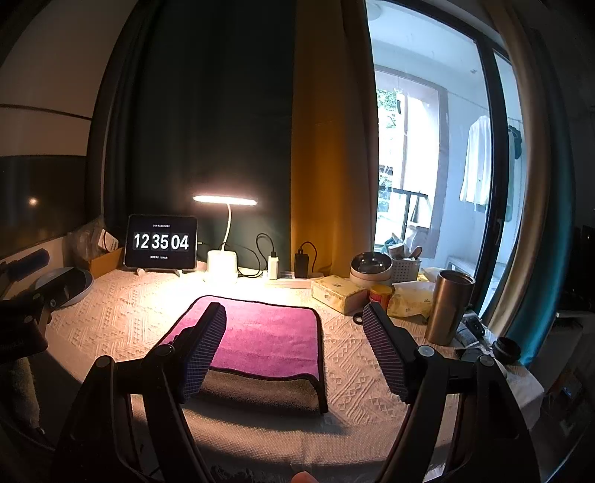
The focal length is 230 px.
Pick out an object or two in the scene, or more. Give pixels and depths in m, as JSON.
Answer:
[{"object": "steel tumbler", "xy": [449, 307], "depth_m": 0.371}, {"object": "metal bowl", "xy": [371, 264], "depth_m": 0.640}]

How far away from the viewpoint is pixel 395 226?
2.404 metres

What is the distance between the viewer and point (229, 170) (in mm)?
660

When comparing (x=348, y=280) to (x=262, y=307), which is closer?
(x=262, y=307)

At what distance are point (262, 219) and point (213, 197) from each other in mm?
208

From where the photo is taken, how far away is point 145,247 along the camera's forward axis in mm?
621

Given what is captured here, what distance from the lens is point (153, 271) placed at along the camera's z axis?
63.3 cm

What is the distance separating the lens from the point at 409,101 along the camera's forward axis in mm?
1919

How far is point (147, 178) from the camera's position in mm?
658

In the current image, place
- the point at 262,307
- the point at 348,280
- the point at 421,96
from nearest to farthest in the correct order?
the point at 262,307 → the point at 348,280 → the point at 421,96

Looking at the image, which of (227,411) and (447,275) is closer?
(227,411)

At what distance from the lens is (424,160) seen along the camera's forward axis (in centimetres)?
208.0

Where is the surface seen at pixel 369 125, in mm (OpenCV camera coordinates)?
(215, -342, 580)

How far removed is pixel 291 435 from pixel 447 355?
0.346 m

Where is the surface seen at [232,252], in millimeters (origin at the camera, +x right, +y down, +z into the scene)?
(-196, 33, 697)

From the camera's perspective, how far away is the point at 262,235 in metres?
0.714

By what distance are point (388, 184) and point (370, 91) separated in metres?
1.955

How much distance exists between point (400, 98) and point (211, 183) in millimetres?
2321
